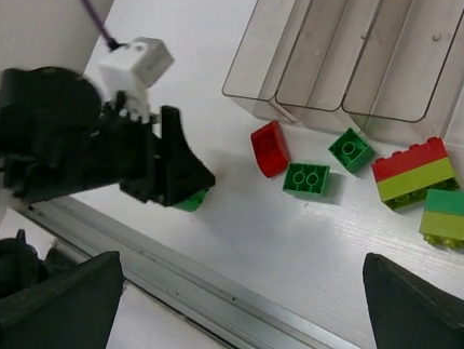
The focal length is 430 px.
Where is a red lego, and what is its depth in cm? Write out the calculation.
Pixel: (268, 141)
Opposite edges: (263, 127), (278, 173)
Size in pixels = √((278 − 263)² + (173 − 127)²) = 48 px
Physical size ≈ 5.5 cm
Depth = focal length × physical size ÷ size in pixels = 430 × 5.5 ÷ 48 = 49.3 cm
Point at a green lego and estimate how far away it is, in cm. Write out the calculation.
Pixel: (350, 148)
Opposite edges: (339, 138), (365, 164)
Size in pixels = √((365 − 339)² + (164 − 138)²) = 37 px
Physical size ≈ 3.7 cm
Depth = focal length × physical size ÷ size in pixels = 430 × 3.7 ÷ 37 = 43.0 cm
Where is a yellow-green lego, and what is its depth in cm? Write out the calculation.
Pixel: (453, 231)
Opposite edges: (449, 246), (455, 215)
Size in pixels = √((455 − 449)² + (246 − 215)²) = 32 px
Physical size ≈ 2.5 cm
Depth = focal length × physical size ÷ size in pixels = 430 × 2.5 ÷ 32 = 33.6 cm
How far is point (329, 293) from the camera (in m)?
0.41
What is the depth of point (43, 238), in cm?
71.1
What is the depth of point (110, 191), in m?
0.65
